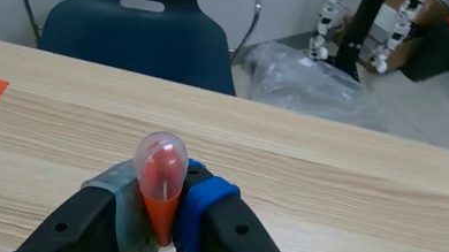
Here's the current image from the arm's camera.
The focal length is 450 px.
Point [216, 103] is 0.0 cm above the table.
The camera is 32.6 cm above the table.
